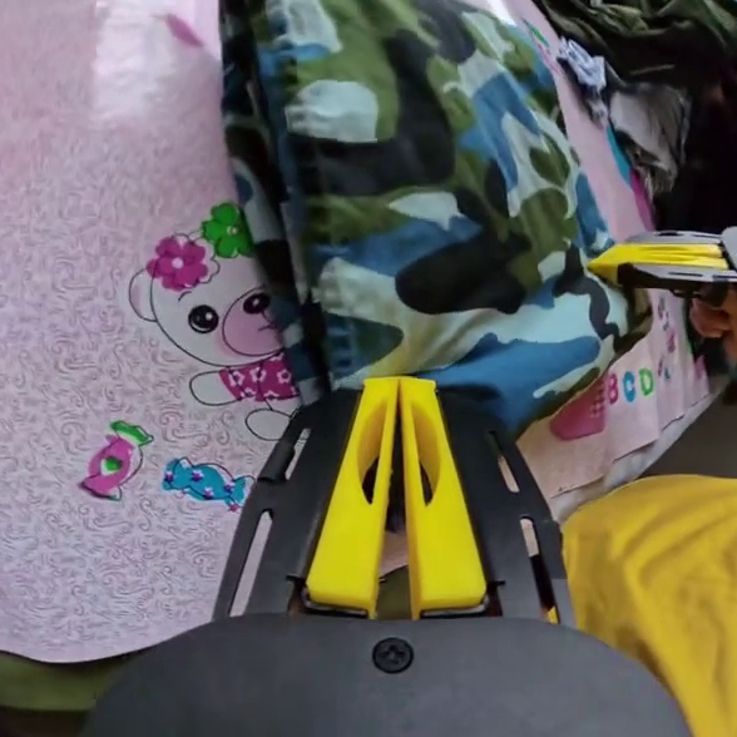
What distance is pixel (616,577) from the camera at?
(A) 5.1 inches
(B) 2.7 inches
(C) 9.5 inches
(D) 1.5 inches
C

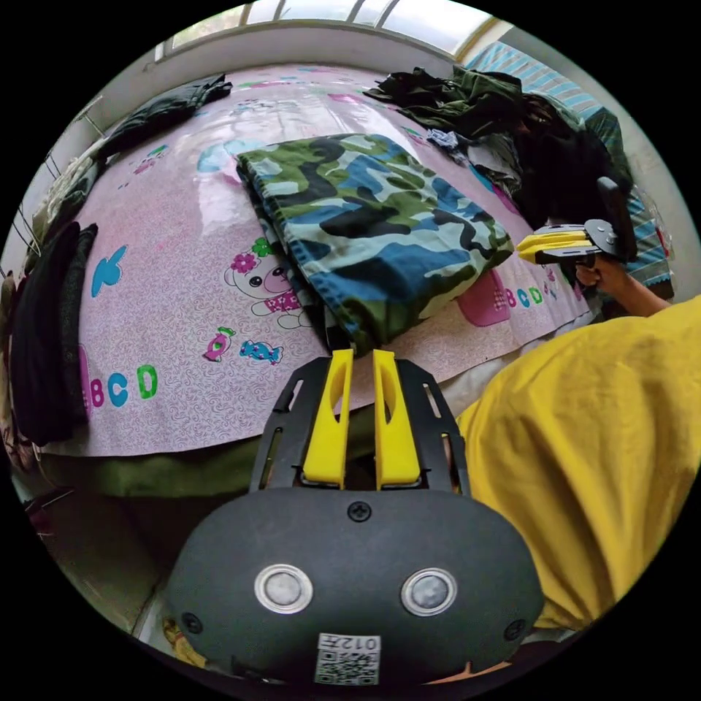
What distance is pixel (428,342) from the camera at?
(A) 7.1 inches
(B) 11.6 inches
B

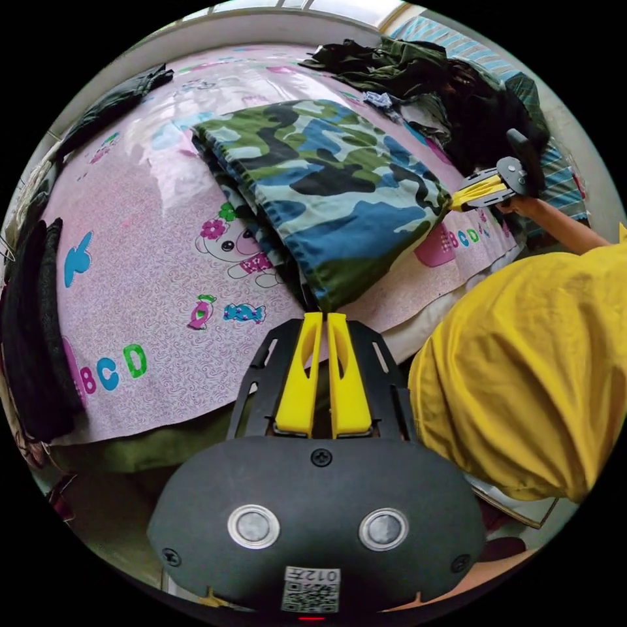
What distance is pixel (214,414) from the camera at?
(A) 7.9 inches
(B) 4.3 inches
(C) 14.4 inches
A

